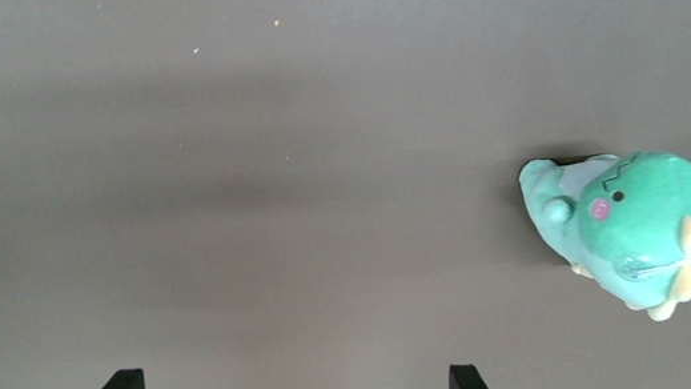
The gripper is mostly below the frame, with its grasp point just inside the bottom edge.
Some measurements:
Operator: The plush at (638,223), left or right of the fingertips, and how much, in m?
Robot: 0.239 m right.
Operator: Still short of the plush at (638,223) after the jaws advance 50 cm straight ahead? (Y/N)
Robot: N.
